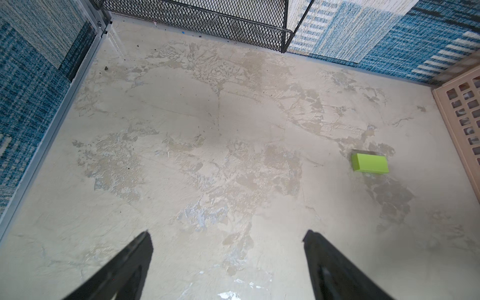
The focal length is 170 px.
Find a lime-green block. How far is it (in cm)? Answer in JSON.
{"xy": [372, 164], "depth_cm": 31.3}
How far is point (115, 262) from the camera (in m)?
0.071
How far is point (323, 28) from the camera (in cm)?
34.9
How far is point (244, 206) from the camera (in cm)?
27.4
